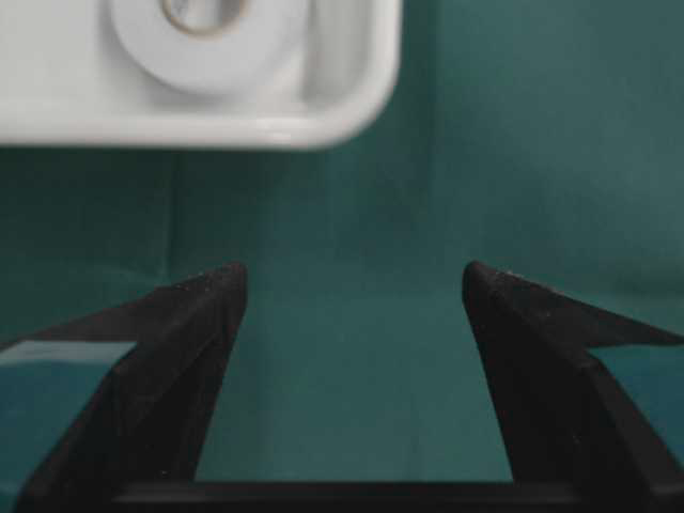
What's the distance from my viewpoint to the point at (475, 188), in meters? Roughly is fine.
0.26

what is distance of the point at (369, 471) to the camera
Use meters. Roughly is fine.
0.26

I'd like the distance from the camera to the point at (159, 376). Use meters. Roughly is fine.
0.11

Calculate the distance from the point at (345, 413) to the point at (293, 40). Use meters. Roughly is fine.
0.15

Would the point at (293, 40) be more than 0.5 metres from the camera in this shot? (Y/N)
N

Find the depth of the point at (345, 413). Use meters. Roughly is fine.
0.26

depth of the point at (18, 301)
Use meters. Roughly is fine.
0.28

